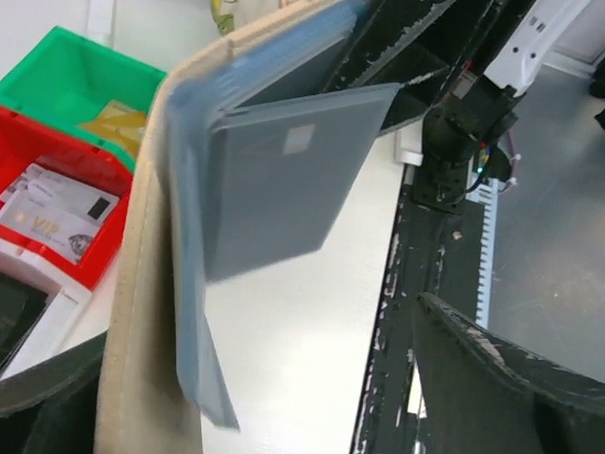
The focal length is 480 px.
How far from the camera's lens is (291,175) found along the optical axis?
0.153 m

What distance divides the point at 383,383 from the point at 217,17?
417mm

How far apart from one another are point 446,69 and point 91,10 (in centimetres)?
61.8

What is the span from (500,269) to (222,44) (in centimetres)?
55.5

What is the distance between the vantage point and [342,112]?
5.68 inches

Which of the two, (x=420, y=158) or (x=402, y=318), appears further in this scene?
(x=420, y=158)

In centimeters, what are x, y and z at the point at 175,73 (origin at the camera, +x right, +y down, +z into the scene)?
(-2.8, -3.3, 10.6)

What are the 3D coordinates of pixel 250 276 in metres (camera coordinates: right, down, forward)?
(-0.057, 0.054, 0.520)

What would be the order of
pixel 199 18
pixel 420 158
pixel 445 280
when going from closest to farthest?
pixel 445 280
pixel 420 158
pixel 199 18

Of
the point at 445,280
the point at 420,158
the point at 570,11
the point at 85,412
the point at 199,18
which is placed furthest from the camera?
the point at 199,18

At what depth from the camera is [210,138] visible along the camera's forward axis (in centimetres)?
11.5

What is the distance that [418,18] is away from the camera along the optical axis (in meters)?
0.135

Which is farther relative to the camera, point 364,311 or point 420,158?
point 420,158

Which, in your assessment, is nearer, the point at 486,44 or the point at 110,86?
the point at 486,44

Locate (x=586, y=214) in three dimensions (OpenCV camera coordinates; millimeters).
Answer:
(393, -17, 659)

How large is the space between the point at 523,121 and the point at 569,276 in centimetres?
24.8

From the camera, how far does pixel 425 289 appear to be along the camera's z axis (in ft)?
1.826

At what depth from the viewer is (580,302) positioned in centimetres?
59.0

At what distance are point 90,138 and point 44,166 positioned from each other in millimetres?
89

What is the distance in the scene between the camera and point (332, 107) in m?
0.141

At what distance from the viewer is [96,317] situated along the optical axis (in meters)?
0.473

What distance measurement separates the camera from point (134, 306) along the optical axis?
89mm

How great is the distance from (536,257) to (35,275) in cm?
57.1
